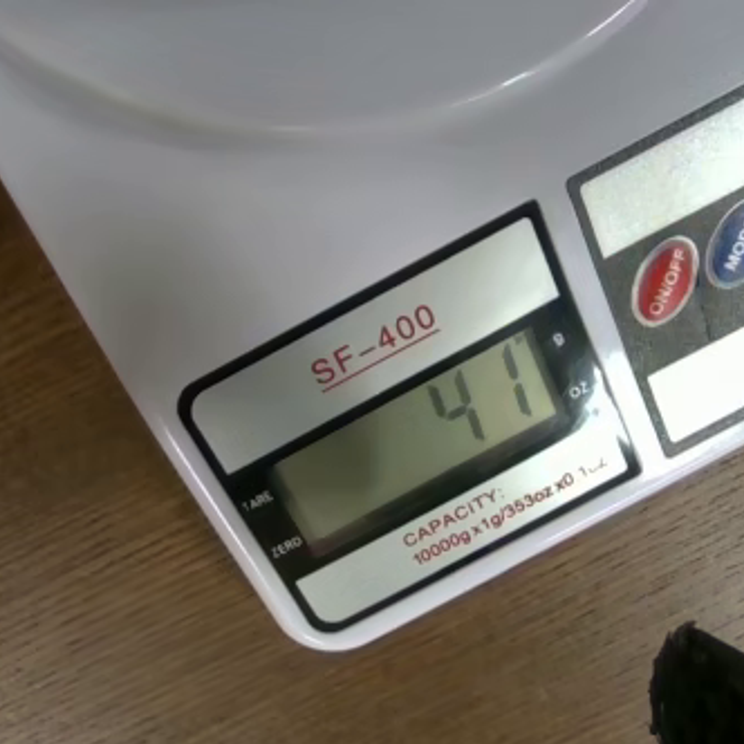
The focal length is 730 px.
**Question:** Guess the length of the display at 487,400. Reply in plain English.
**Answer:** My estimate is 5.1 cm.

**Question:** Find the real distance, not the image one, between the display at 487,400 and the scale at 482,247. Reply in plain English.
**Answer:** Estimated: 2.7 cm.

